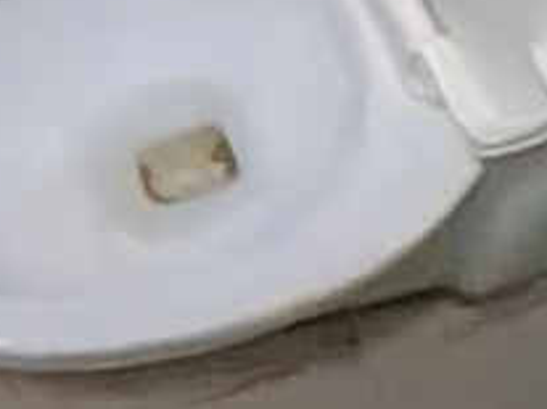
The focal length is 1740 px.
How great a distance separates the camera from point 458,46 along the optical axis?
3.780 feet

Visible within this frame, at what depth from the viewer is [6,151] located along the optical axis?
147.1 centimetres

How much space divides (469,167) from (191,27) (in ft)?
1.149

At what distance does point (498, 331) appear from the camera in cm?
156.6

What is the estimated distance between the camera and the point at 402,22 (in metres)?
1.214

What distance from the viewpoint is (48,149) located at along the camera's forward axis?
1472 mm

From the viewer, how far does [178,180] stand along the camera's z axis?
146.3cm

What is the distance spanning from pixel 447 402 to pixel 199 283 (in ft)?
1.287

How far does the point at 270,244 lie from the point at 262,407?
36.2 centimetres

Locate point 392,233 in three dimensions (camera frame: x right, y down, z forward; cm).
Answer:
(8.0, 2.0, 119.0)

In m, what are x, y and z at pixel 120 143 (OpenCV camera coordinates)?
(-0.130, -0.051, 1.471)

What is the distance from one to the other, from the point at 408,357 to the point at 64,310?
452 mm

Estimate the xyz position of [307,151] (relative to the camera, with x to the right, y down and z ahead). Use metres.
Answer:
(0.028, -0.044, 1.441)

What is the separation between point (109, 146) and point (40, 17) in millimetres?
124

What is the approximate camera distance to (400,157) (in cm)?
121.3

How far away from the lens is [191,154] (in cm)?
146.8

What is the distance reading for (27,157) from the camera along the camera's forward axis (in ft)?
4.830
